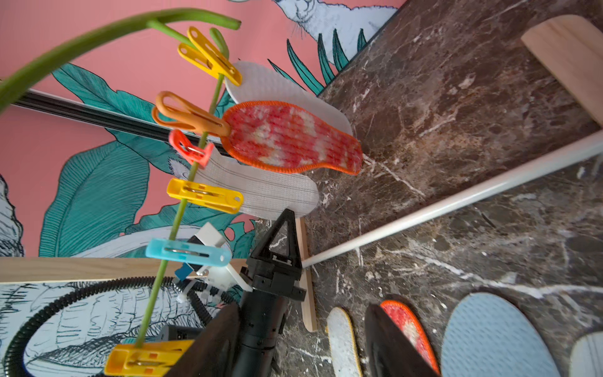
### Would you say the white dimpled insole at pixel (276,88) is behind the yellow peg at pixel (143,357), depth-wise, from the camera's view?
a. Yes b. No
a

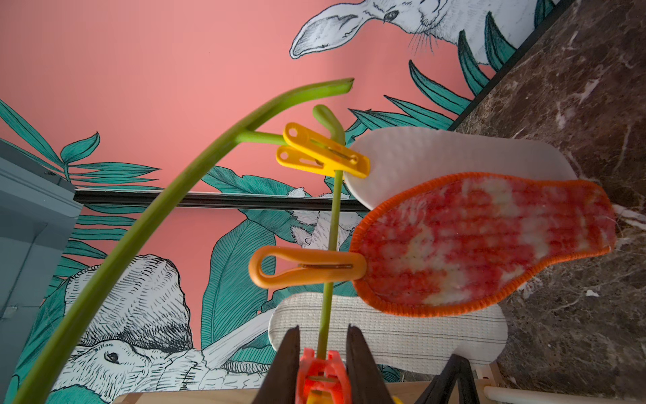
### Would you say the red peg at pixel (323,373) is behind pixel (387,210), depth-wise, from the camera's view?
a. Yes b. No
b

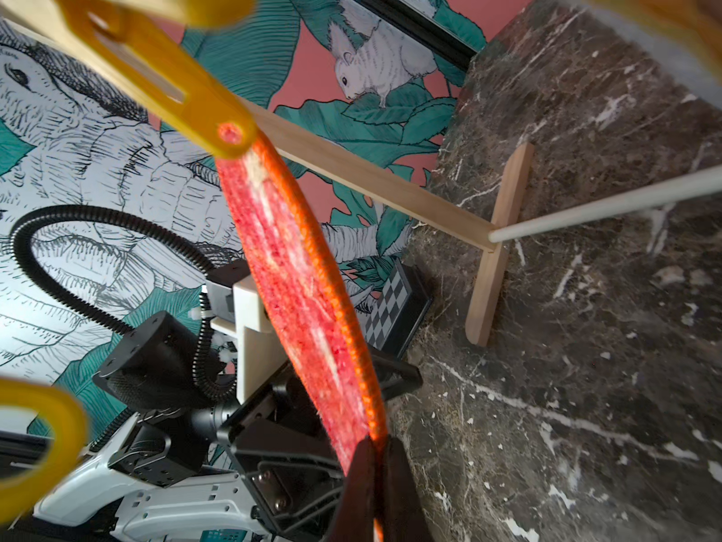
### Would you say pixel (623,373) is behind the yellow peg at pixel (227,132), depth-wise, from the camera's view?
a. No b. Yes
b

